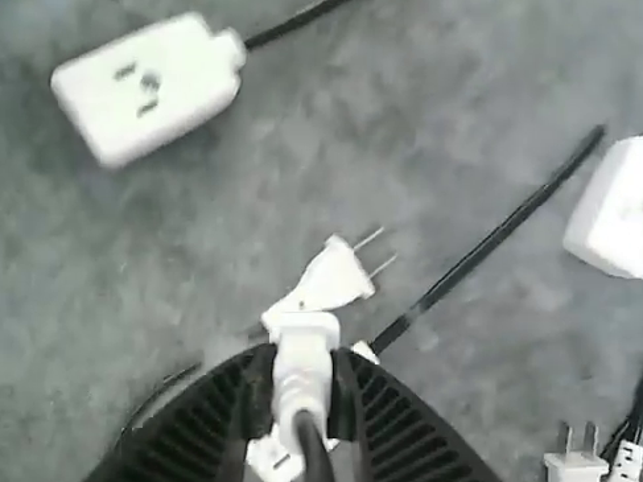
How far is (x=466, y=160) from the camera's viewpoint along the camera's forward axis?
0.728ft

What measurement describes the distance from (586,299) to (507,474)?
77 mm

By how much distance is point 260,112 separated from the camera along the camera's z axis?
20.8 cm

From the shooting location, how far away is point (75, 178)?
198 millimetres

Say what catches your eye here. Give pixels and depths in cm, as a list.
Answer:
- plug (333, 276): 20.7 cm

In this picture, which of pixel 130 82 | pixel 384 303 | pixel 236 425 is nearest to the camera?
pixel 236 425

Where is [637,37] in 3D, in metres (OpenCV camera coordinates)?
(0.123, -0.079, 0.233)

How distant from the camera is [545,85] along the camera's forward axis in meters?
0.227

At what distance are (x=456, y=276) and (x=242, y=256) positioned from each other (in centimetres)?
8.0

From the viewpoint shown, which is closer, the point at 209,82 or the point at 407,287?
the point at 209,82

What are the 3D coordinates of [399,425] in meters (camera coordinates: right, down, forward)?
(0.014, 0.034, 0.108)

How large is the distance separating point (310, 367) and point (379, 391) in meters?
0.015

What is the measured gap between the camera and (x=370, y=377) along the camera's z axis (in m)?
0.127

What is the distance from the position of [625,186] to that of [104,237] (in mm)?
184

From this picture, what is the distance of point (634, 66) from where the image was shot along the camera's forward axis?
234 millimetres

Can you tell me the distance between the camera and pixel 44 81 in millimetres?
194

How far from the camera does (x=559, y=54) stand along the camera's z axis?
0.746 ft
